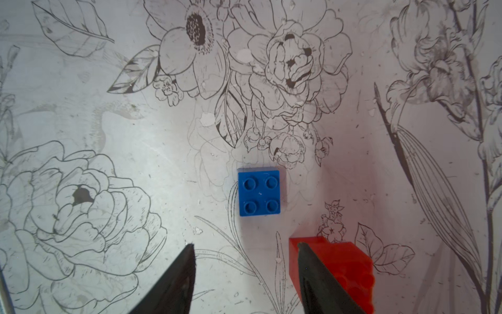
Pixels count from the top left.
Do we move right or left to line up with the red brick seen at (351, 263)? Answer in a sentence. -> Pretty sure it's right.
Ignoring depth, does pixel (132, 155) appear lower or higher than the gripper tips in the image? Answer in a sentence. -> In the image, pixel (132, 155) appears higher than the gripper tips.
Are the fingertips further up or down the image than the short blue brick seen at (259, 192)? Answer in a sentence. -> The fingertips are further down in the image.
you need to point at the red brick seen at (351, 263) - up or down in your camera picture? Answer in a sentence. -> Shift down.
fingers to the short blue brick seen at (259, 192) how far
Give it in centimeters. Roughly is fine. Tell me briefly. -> 4 centimetres.
